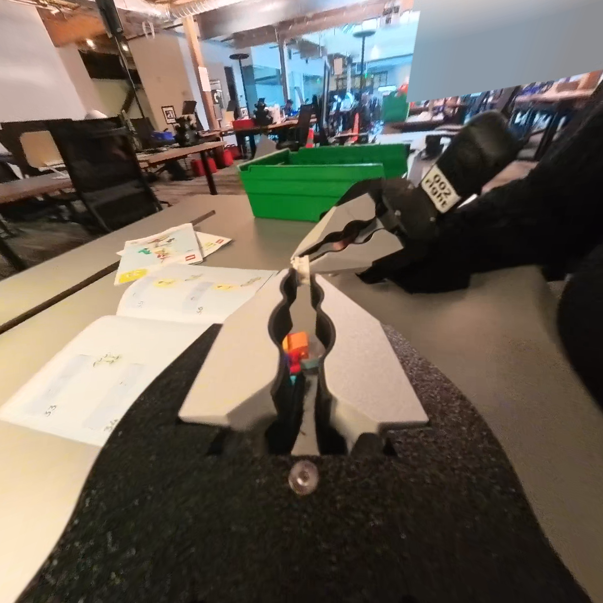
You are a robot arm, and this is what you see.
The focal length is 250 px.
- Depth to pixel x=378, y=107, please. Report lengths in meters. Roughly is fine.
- About 4.65 meters.
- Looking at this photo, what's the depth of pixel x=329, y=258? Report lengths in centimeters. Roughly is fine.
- About 21 centimeters.
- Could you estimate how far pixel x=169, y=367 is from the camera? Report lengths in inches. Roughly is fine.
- About 3 inches.
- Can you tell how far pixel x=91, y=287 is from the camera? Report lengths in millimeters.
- About 369 millimeters.
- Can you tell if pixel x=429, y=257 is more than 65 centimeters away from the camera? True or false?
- False.
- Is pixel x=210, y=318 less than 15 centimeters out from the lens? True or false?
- False.
